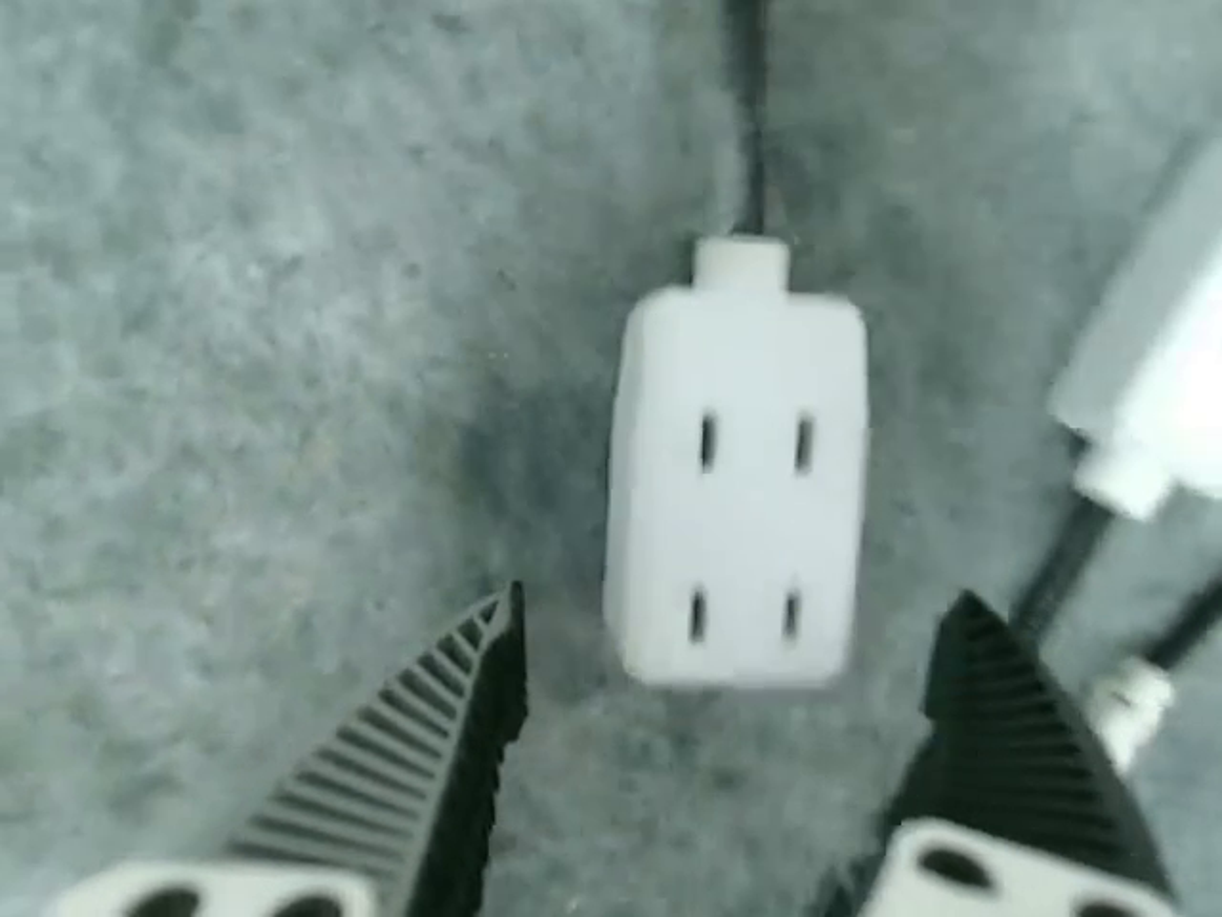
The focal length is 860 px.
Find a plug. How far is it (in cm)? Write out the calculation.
Pixel: (739, 428)
Opposite edges: (726, 685), (750, 237)
Size in the image = sqrt((750 - 726)**2 + (685 - 237)**2) = 449 px
Real size ~ 5.8 cm
Depth = focal length * real size / size in the image = 860 * 5.8 / 449 = 11.1 cm
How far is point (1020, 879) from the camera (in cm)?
6.8
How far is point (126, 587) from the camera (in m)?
0.120
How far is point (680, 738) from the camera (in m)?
0.136
